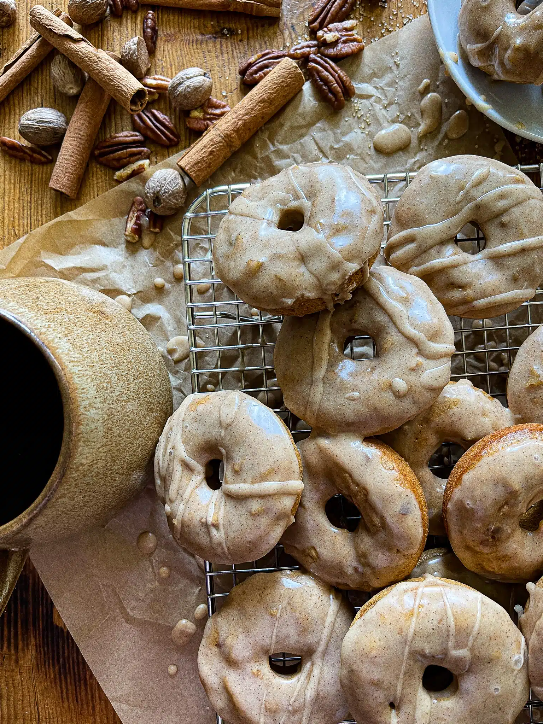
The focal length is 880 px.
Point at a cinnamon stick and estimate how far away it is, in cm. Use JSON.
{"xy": [80, 138], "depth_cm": 42.1}
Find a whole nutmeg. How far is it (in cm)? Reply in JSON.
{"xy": [42, 126], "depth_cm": 42.0}
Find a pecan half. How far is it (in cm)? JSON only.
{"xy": [330, 81], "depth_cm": 42.0}
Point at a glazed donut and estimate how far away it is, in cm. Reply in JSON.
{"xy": [376, 377], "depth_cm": 35.7}
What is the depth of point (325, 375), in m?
0.361
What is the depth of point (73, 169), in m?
0.423
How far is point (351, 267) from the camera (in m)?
0.340
